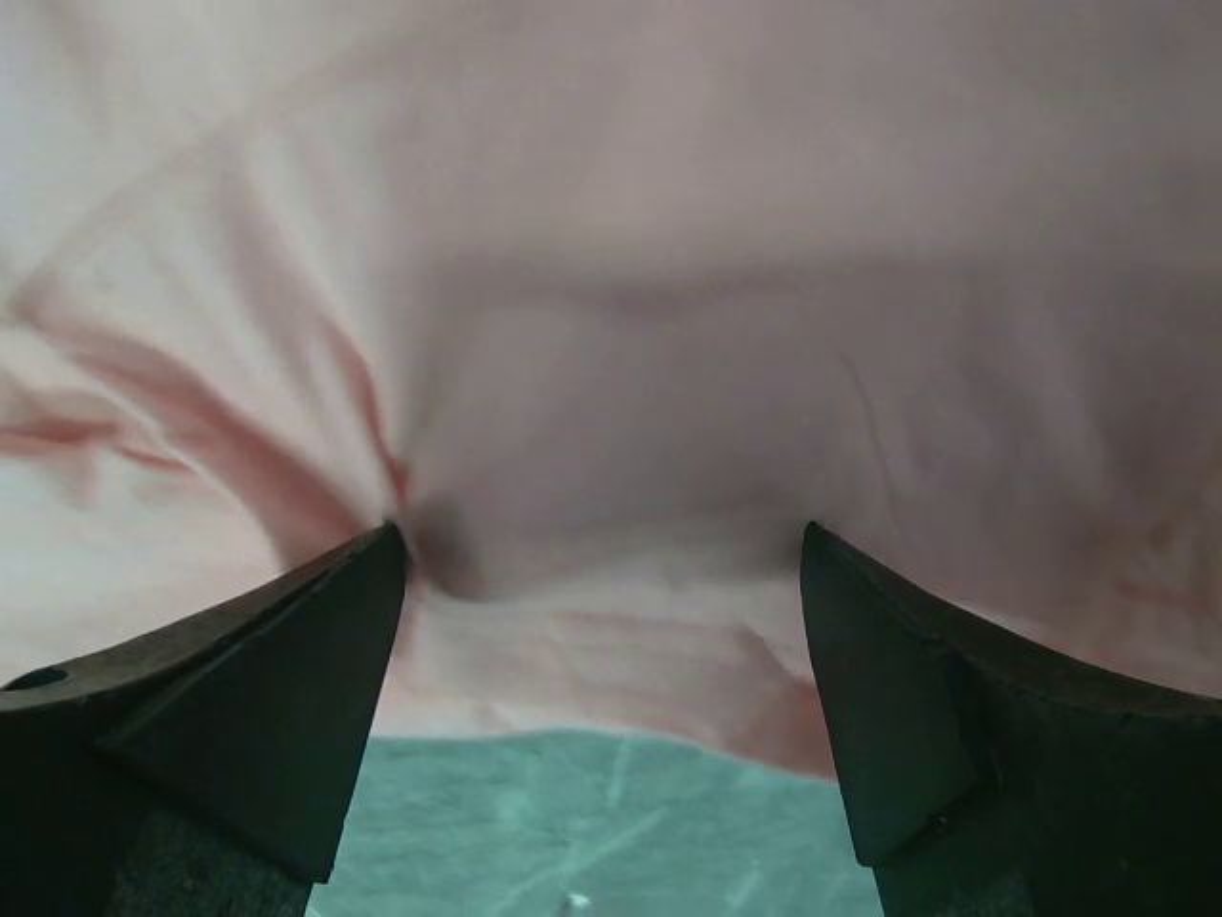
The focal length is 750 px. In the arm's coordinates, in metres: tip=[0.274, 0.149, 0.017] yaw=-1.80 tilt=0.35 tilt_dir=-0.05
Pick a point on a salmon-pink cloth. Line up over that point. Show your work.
Salmon-pink cloth: pixel (600, 291)
Where the gripper would land: (602, 527)
Gap right in the image ≈ 0.001 m
Gap up in the image ≈ 0.049 m
Image right, in the arm's axes = (cos(yaw), sin(yaw)) = (cos(-1.80), sin(-1.80)) = (-0.227, -0.974)
Image up, in the arm's axes = (-sin(yaw), cos(yaw)) = (0.974, -0.227)
Move = gap right × image right + gap up × image up = 0.001 × (-0.227, -0.974) + 0.049 × (0.974, -0.227) = (0.047, -0.012) m
Target = tip + move = (0.274, 0.149) + (0.047, -0.012) = (0.321, 0.137) m
Length of the move = √(0.047² + (-0.012)²) = 0.049 m
Lined up before the move (within 0.02 m)? 0.049 ≥ 0.02, so no
